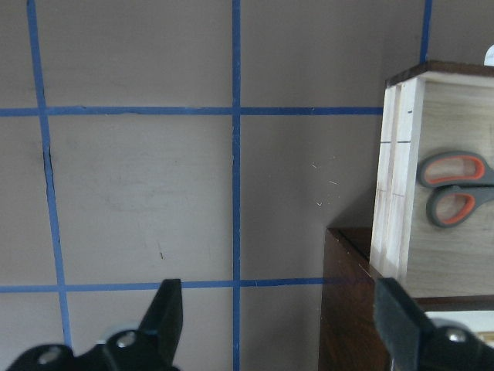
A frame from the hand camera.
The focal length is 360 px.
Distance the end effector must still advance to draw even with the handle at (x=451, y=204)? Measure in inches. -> 8.6 inches.
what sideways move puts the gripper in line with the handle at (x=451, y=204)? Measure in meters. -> Right by 0.202 meters.
